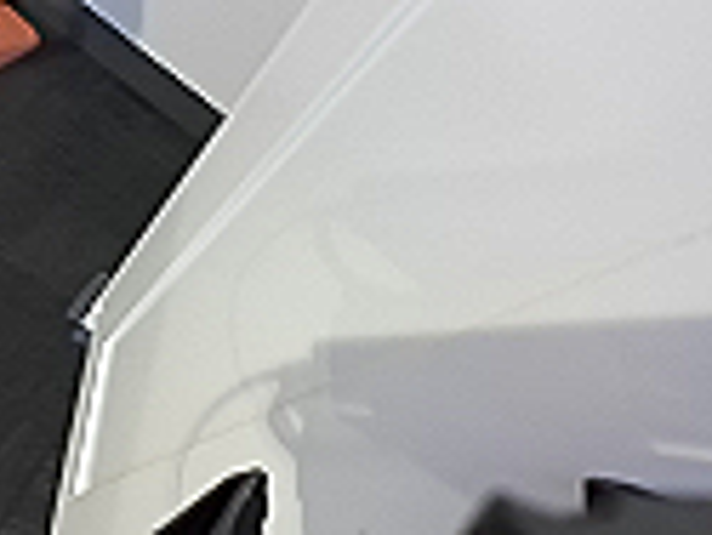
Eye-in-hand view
how far away is pixel <99, 219> from the camera in this shot
Report lengths in cm. Digits only. Answer: 90.6
how far away is pixel <71, 344> from the camera in this shot
Report lengths in cm. Digits only. Answer: 78.6
how far away is pixel <54, 384> from the camera in this shot
Report lengths in cm. Digits only. Answer: 74.6
how far away is pixel <14, 389> from the camera in this shot
Report lengths in cm. Digits only. Answer: 70.9
